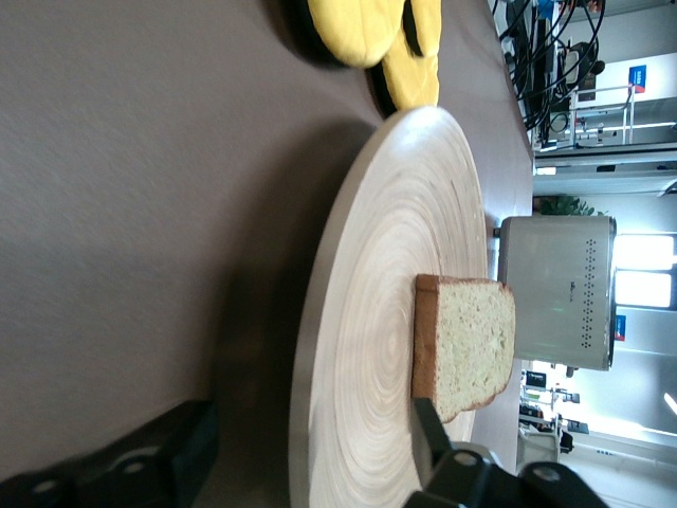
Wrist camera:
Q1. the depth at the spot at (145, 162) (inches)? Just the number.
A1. 5.0

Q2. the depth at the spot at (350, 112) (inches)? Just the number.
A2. 9.5

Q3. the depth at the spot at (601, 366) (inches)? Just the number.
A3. 24.1

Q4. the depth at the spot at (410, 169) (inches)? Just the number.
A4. 9.9

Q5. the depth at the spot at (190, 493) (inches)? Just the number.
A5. 5.1

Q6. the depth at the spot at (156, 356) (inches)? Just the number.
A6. 5.2

